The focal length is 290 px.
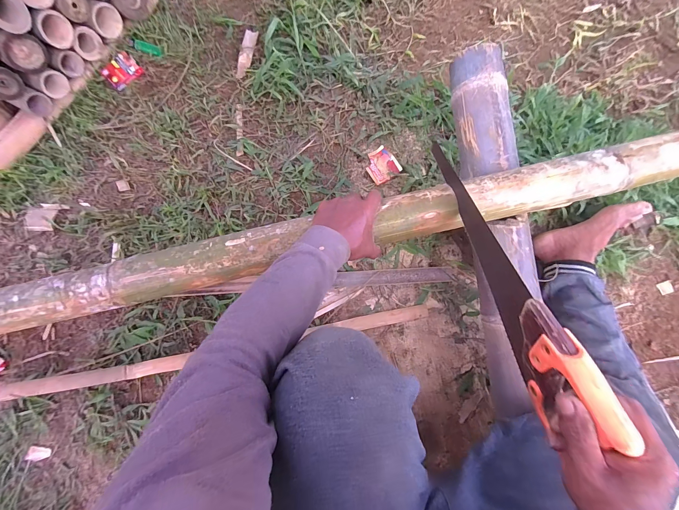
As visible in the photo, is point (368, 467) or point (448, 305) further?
point (448, 305)

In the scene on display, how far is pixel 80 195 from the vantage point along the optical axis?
738mm

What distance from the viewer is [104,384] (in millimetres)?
586

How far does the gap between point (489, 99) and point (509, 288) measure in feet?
1.19

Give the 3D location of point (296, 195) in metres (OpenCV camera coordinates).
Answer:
(-0.107, -0.147, 0.715)

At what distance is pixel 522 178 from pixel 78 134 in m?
1.08

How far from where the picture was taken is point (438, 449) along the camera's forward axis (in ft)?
1.90

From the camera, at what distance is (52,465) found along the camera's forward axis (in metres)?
0.56

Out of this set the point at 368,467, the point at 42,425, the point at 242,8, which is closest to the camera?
the point at 368,467

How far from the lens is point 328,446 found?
0.20 meters

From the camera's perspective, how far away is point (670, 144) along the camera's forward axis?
45.0 centimetres

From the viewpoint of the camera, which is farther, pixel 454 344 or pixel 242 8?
pixel 242 8

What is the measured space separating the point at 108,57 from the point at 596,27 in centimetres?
142.5

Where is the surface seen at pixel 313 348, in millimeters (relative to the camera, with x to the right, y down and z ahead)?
(-22, 81, 250)

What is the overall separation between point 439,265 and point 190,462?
614 millimetres

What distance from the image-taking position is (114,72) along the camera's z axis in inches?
32.15

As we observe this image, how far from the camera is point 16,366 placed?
0.62 m

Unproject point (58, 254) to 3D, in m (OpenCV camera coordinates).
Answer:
(-0.681, -0.001, 0.697)

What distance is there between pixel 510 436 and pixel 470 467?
75mm

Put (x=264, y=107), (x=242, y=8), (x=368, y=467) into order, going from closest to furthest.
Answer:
(x=368, y=467) < (x=264, y=107) < (x=242, y=8)

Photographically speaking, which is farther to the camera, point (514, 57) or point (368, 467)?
point (514, 57)

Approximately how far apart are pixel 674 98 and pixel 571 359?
991 millimetres

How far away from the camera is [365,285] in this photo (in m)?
0.65
